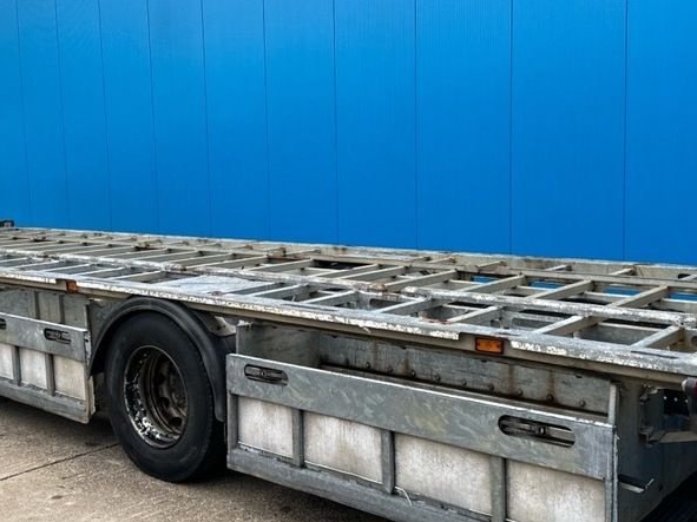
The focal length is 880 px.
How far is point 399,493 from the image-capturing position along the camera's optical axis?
150 inches

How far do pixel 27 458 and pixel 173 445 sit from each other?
1.14 meters

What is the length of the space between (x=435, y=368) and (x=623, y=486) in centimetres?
114

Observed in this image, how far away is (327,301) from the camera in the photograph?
14.7 ft

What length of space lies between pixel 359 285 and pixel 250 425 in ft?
3.18

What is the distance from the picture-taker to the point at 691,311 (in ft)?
13.9

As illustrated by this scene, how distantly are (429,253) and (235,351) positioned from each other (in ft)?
6.78

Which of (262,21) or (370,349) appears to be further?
(262,21)

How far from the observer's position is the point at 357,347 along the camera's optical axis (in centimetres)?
453

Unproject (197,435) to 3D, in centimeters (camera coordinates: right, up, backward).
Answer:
(-80, -92, -462)

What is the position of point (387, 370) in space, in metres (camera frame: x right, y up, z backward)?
(0.19, -0.54, -4.41)

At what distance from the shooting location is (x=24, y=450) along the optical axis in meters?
5.48

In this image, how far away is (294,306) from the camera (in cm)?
413

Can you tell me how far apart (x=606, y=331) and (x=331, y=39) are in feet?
19.9

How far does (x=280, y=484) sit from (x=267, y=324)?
2.66ft

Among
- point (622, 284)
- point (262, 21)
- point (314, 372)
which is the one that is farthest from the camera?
point (262, 21)

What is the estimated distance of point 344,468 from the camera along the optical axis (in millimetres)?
3996

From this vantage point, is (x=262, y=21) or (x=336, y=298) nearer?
(x=336, y=298)

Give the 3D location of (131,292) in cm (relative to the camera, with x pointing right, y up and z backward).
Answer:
(-120, -18, -482)

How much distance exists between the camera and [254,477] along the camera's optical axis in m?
4.98

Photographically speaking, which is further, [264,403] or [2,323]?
[2,323]

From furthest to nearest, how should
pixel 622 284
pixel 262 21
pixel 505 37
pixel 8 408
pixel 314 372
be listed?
pixel 262 21, pixel 505 37, pixel 8 408, pixel 622 284, pixel 314 372

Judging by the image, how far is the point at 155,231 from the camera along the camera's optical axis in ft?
37.3
